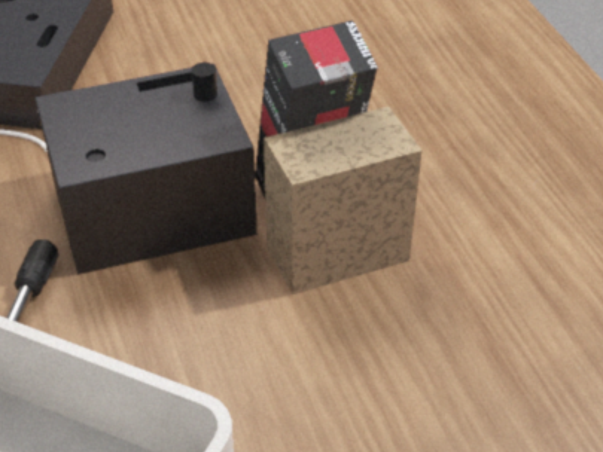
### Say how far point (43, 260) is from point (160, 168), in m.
0.104 metres

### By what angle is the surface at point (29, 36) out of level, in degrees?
1 degree

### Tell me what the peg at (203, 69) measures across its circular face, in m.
0.017 metres

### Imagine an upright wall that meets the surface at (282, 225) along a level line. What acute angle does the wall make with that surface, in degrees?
0 degrees

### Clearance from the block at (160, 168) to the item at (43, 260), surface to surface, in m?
0.009 metres

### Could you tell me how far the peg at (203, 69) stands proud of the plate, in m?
0.021 metres

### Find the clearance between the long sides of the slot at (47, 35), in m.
0.010 metres

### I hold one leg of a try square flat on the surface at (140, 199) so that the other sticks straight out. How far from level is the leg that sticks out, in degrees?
0 degrees

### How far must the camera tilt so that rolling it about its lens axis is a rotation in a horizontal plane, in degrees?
47 degrees

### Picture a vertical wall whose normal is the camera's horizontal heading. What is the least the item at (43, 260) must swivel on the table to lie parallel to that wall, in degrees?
81 degrees

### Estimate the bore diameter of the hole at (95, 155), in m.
0.013 metres

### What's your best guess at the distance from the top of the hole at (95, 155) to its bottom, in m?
0.004 metres

